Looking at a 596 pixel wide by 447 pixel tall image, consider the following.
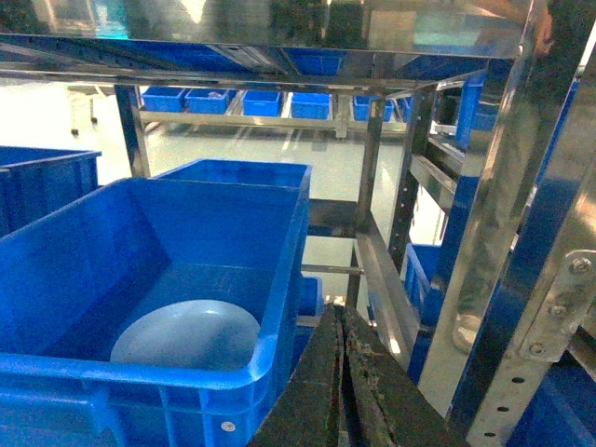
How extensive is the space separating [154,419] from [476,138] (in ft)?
0.974

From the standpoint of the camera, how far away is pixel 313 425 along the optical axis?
0.062 metres

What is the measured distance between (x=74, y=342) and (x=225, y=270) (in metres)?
0.267

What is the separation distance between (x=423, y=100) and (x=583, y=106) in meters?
0.740

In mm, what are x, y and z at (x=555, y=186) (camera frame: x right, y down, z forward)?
(184, -33, 271)

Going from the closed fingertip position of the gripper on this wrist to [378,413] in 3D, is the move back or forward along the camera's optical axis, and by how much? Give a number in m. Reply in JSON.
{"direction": "back", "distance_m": 0.036}

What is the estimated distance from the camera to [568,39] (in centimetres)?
20.0

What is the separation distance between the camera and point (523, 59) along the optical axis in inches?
8.24

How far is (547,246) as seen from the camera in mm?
290

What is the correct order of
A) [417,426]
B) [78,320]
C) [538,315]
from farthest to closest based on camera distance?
1. [78,320]
2. [538,315]
3. [417,426]

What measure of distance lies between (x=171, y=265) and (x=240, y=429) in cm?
50.3

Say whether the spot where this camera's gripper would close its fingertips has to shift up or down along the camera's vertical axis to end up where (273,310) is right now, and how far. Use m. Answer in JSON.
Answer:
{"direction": "down", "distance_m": 0.043}

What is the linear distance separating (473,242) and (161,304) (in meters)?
0.489

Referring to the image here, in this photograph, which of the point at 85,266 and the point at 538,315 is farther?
the point at 85,266

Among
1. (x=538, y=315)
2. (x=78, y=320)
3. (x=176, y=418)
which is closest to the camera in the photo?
(x=176, y=418)

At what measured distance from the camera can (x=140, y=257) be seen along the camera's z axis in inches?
27.57

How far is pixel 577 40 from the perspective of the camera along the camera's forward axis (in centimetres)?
19.9

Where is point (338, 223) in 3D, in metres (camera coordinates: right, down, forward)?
(0.099, -0.024, 1.055)

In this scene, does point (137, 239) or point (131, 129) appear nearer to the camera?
point (137, 239)

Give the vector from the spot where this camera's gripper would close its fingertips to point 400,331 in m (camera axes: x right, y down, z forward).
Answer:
(0.141, 0.130, 0.473)

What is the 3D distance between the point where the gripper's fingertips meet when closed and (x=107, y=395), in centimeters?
21.5

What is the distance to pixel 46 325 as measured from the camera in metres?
0.480

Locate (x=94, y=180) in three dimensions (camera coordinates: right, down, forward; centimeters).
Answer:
(-64.1, -15.8, 115.0)

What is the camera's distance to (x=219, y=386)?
0.229 m

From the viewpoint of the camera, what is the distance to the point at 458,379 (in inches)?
15.08

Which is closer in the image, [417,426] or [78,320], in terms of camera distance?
[417,426]
